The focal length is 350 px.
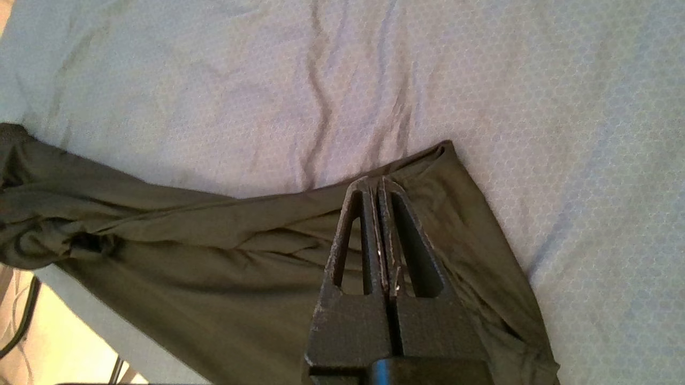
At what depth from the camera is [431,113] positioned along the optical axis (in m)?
0.297

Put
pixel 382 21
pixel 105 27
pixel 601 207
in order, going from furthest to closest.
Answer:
pixel 105 27
pixel 382 21
pixel 601 207

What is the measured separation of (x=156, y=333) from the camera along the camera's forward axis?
357mm

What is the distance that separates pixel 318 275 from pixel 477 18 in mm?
258

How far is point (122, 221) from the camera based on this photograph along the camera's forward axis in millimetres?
352

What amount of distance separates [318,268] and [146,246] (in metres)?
0.201

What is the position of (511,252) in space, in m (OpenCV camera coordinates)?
(0.125, 0.044, 0.256)

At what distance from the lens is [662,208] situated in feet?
0.749

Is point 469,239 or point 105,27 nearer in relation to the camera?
point 469,239

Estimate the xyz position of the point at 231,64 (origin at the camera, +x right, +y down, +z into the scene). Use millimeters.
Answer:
(-121, -139, 370)

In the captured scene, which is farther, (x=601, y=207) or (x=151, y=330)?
(x=151, y=330)

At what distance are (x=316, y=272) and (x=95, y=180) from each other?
0.278m

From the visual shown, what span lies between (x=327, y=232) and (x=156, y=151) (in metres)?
0.233

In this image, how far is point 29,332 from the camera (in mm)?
1303

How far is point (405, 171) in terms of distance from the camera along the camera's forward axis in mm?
290

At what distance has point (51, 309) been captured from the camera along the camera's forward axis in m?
1.300

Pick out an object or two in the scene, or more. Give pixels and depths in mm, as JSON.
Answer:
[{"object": "garment", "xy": [214, 241], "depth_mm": 325}]

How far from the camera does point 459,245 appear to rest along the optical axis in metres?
0.269
